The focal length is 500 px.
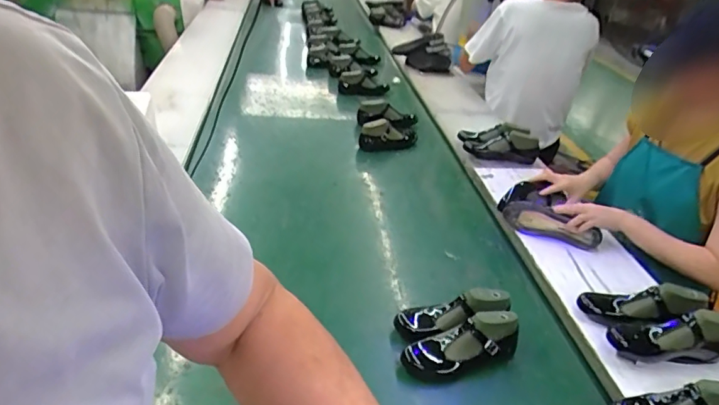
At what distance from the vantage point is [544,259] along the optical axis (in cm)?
116.7

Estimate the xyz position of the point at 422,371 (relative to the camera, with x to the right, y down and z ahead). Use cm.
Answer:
(10.9, 29.5, 87.0)

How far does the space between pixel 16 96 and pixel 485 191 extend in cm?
137.8

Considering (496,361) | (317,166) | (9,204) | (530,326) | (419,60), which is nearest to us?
(9,204)

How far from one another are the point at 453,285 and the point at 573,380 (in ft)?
1.02

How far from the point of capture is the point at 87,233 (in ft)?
0.70

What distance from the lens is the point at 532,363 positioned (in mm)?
975

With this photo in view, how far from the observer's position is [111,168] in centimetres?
22.7

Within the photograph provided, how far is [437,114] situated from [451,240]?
3.030ft

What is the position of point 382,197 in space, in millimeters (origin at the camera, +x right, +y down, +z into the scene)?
(70, -14, 1527)

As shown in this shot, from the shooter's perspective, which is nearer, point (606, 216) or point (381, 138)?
point (606, 216)

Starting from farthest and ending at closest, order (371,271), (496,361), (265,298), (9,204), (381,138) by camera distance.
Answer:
(381,138) → (371,271) → (496,361) → (265,298) → (9,204)

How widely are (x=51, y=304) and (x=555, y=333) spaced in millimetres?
990

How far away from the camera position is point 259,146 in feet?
5.74

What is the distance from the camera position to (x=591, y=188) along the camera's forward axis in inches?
55.69

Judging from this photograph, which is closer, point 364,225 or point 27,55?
point 27,55

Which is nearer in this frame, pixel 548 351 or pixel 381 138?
pixel 548 351

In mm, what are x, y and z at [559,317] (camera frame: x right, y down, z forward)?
(410, 235, 1024)

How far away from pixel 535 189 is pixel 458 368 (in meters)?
0.65

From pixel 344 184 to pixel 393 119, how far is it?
510 millimetres

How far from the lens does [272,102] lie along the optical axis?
2039 millimetres

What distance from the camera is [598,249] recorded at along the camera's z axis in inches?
47.37

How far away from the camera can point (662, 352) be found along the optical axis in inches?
34.33
